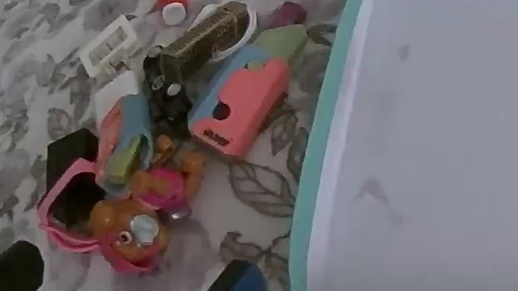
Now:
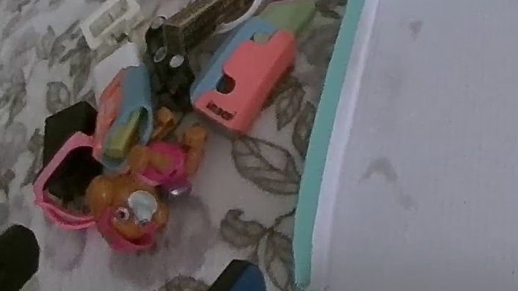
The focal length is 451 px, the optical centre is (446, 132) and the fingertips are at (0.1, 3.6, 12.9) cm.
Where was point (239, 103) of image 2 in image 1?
[235, 130]
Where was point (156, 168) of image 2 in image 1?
[156, 193]
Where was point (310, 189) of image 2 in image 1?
[304, 211]
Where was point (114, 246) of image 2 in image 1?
[117, 268]
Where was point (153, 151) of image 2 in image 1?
[153, 176]
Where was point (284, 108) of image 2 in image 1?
[278, 133]
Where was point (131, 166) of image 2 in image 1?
[132, 191]
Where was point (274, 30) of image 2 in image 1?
[268, 58]
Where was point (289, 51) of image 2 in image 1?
[282, 78]
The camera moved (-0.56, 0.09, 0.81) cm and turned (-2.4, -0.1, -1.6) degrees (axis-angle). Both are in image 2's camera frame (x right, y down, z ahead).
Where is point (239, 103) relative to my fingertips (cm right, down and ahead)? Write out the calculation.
Match in image 1: (235, 130)
Lens distortion: too large to triangulate
Estimated depth ≈ 22.6 cm
Right of the camera ≈ -11.3 cm
Down from the camera ≈ -1.6 cm
Offset = (right, down, depth) − fingertips = (-11.3, -1.6, 22.6) − (0.1, 3.6, 12.9) = (-11.4, -5.2, 9.7) cm
Between the fingers? no
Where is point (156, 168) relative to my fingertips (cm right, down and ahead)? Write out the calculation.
Match in image 1: (156, 193)
Lens distortion: too large to triangulate
Estimated depth ≈ 19.0 cm
Right of the camera ≈ -14.5 cm
Down from the camera ≈ 1.8 cm
Offset = (right, down, depth) − fingertips = (-14.5, 1.8, 19.0) − (0.1, 3.6, 12.9) = (-14.6, -1.8, 6.1) cm
Between the fingers? no
